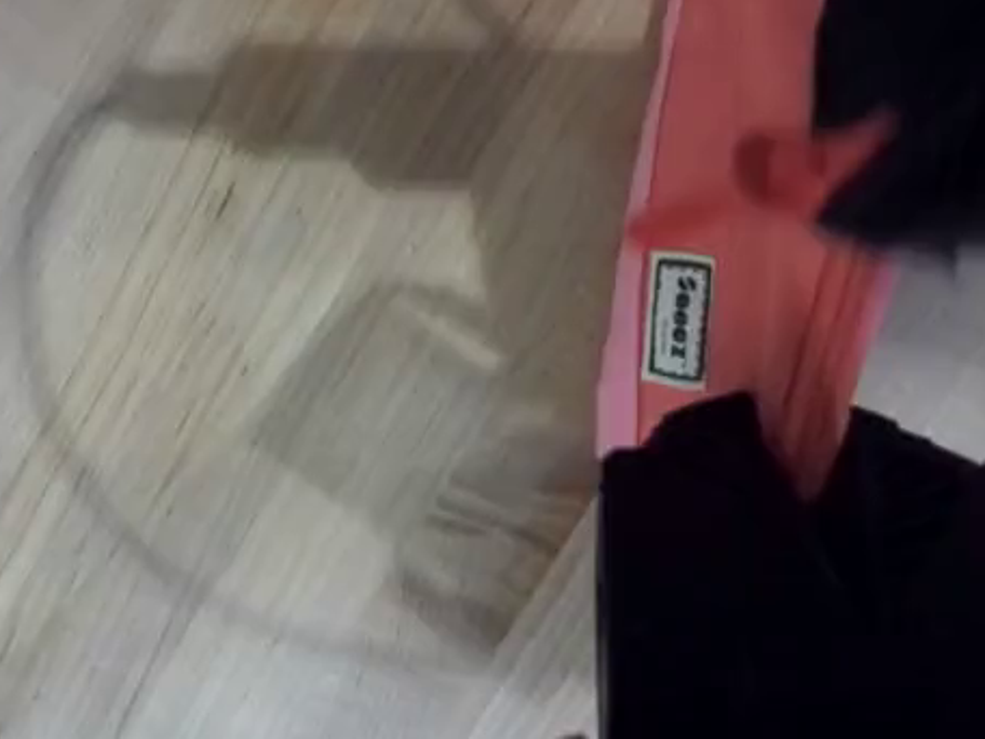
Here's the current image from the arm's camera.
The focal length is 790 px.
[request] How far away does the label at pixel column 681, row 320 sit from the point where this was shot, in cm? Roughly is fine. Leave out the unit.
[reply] 20
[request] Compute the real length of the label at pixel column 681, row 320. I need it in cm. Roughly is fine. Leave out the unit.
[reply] 3
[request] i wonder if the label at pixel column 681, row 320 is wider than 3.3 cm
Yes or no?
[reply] no
